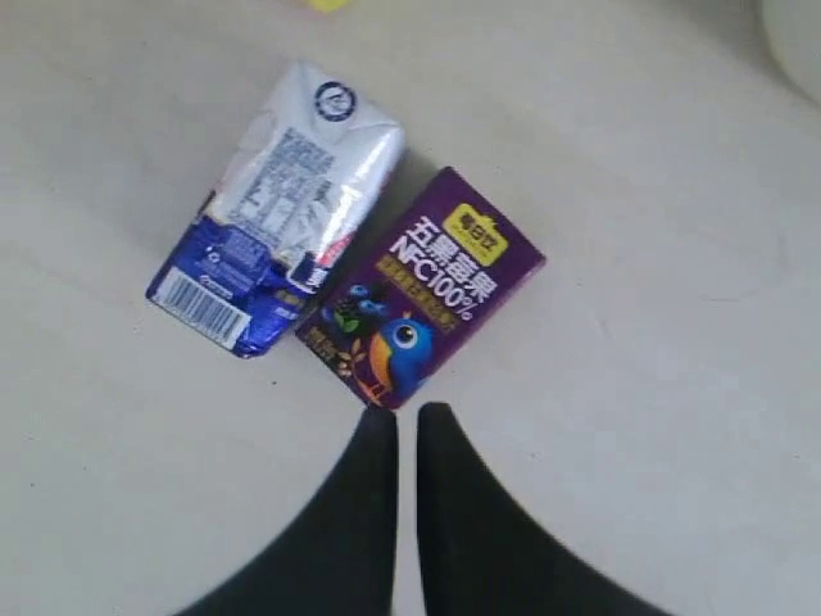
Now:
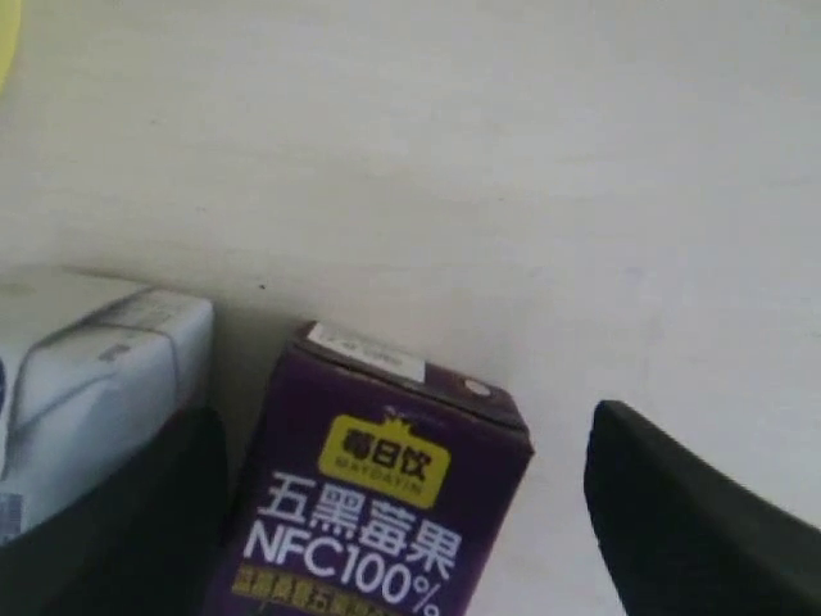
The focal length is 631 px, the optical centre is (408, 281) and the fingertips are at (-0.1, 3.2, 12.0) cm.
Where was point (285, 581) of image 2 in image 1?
[402, 273]
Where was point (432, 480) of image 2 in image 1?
[494, 254]
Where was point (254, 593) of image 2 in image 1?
[385, 272]
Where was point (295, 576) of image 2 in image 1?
[407, 273]
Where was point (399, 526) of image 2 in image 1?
[468, 270]
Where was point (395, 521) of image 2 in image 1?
[467, 267]
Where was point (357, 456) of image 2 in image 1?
[463, 227]
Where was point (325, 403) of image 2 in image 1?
[458, 196]
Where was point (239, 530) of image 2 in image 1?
[392, 237]
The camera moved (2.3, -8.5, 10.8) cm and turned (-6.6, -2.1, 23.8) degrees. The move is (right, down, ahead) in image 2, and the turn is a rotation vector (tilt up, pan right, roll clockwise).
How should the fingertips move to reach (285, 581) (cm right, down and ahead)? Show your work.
In image 1: (402, 273)
Lens distortion: small
Without the rotation = (402, 273) rotated by (6.6, 2.1, -23.8) degrees = (407, 200)
Parallax in y = 200 − 581 = -381 px
Pixels from centre = 200 − 281 = -81 px
Depth = (focal length × move down − pixels from centre × move ahead) / parallax = (631 × (-8.5) − (-81) × 10.8) / (-381) = (-5363.5 − (-874.8)) / (-381) = -4488.7 / (-381) = 11.8 cm
Right of the camera = (x − centre x) × depth / focal length = (285 − 408) × 11.8 / 631 = -2.3 cm
Down from the camera = (y − centre y) × depth / focal length = (581 − 281) × 11.8 / 631 = 5.6 cm
From the fingertips = (right, down, depth) − fingertips = (-2.3, 5.6, 11.8) − (-0.1, 3.2, 12.0) = (-2.2, 2.4, -0.2) cm
Would the fingertips close on that exact spot? no
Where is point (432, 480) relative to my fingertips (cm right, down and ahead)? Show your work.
In image 1: (494, 254)
Lens distortion: small
Without the rotation = (494, 254) rotated by (6.6, 2.1, -23.8) degrees = (485, 144)
Parallax in y = 144 − 480 = -336 px
Pixels from centre = 144 − 281 = -137 px
Depth = (focal length × move down − pixels from centre × move ahead) / parallax = (631 × (-8.5) − (-137) × 10.8) / (-336) = (-5363.5 − (-1479.6)) / (-336) = -3883.9 / (-336) = 11.6 cm
Right of the camera = (x − centre x) × depth / focal length = (432 − 408) × 11.6 / 631 = 0.4 cm
Down from the camera = (y − centre y) × depth / focal length = (480 − 281) × 11.6 / 631 = 3.7 cm
From the fingertips = (right, down, depth) − fingertips = (0.4, 3.7, 11.6) − (-0.1, 3.2, 12.0) = (0.5, 0.5, -0.4) cm
Would the fingertips close on that exact spot? yes
